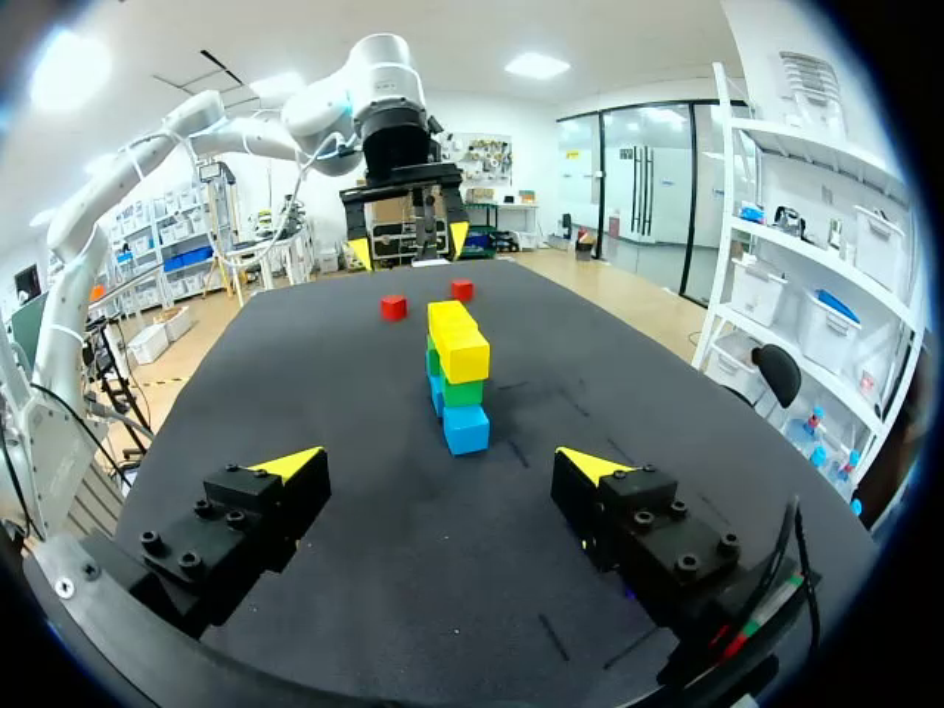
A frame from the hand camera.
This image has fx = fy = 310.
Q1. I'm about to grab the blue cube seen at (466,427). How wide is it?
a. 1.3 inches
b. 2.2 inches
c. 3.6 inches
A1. a

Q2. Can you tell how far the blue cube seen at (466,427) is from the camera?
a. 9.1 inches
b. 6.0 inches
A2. a

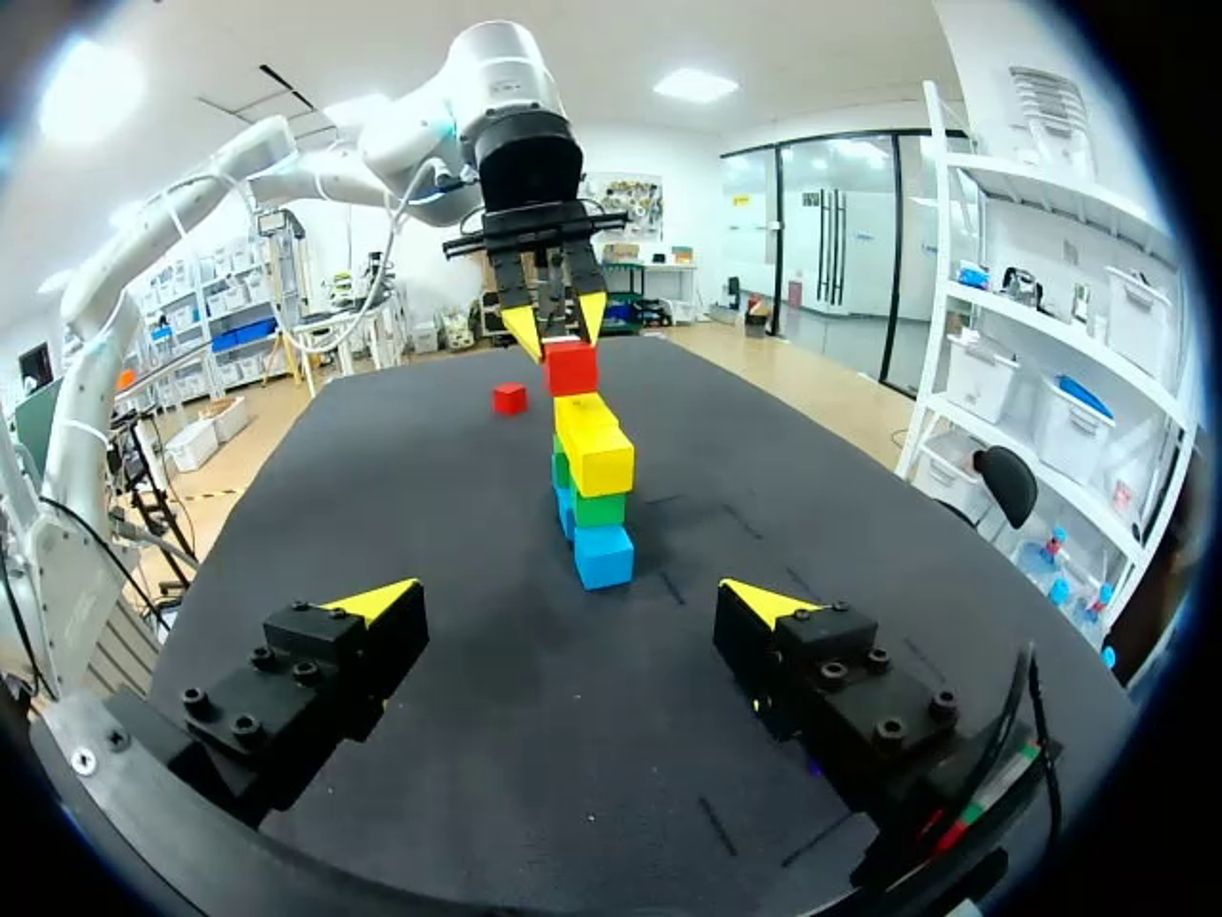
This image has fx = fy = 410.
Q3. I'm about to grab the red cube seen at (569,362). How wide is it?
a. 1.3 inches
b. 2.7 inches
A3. a

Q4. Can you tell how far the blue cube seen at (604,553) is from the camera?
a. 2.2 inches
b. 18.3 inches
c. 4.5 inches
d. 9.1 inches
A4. d

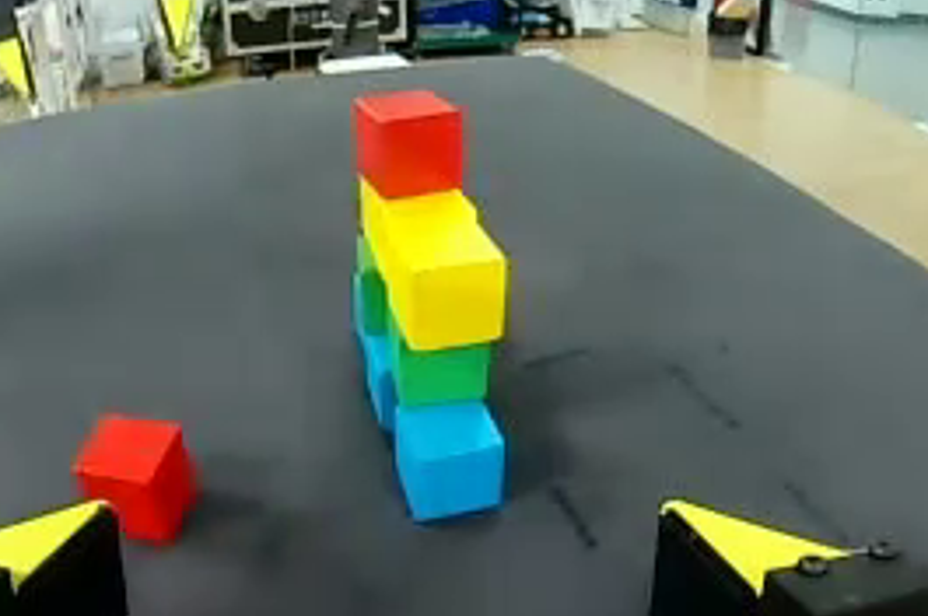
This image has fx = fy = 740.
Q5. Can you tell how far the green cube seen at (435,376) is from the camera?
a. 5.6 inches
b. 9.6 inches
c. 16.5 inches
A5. b

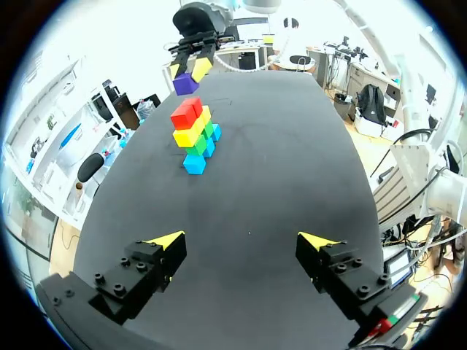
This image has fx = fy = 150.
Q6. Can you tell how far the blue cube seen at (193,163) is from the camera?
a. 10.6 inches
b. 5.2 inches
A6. a

